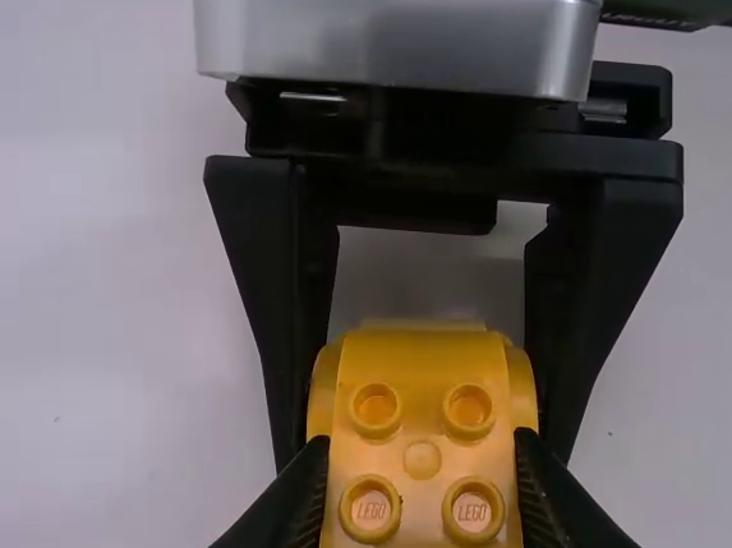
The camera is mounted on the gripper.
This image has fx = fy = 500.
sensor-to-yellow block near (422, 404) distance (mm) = 88
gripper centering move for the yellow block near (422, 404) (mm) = 0 to the left and 14 up
